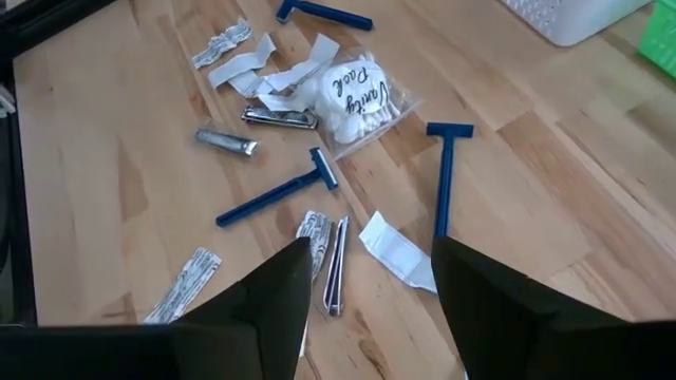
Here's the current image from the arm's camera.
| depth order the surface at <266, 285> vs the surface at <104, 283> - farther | the surface at <104, 283> |
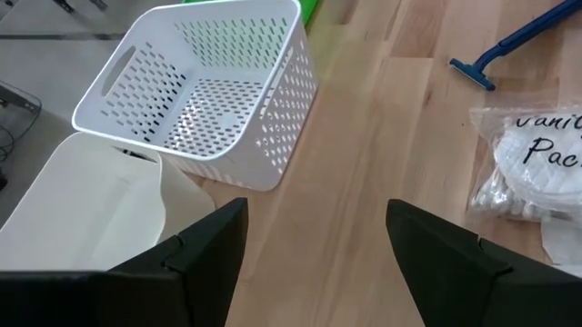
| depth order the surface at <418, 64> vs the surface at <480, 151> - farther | the surface at <418, 64> |
